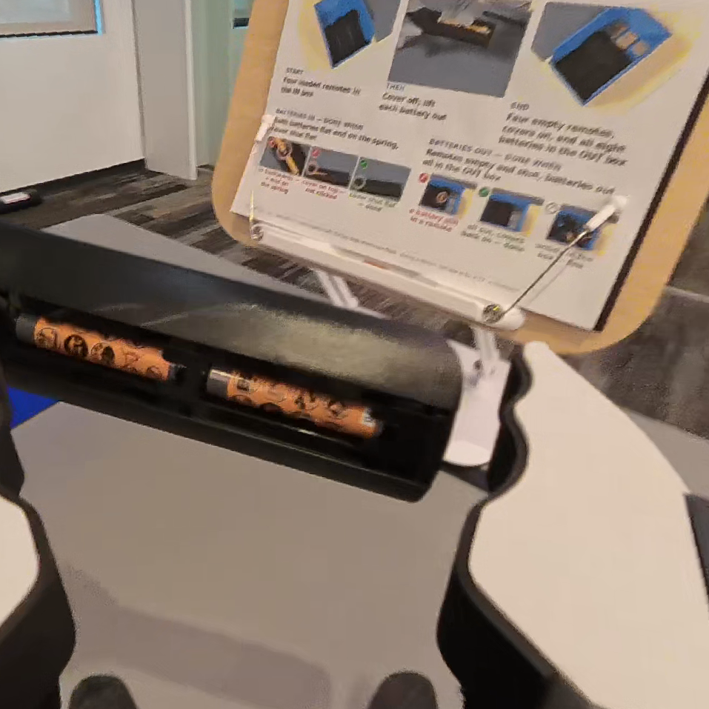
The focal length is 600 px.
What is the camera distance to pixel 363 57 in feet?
1.417

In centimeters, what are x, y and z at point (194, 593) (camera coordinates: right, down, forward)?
(-9.8, 14.4, 34.4)

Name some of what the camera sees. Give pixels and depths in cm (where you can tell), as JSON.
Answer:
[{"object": "remote", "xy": [244, 306], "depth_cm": 13.6}, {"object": "white stand", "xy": [476, 405]}]

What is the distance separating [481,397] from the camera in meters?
0.549

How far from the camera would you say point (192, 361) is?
0.137 meters

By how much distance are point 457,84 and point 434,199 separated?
0.073 m

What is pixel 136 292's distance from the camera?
0.134 m

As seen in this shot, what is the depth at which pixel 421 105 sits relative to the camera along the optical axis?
41.7 centimetres

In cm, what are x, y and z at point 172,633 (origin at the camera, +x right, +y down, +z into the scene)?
(-10.4, 15.8, 32.1)

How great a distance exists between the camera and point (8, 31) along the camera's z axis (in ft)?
8.785

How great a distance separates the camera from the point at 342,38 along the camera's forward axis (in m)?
0.438

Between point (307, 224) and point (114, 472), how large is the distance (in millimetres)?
235

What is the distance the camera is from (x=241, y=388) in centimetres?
13.7

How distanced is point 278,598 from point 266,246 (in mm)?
264
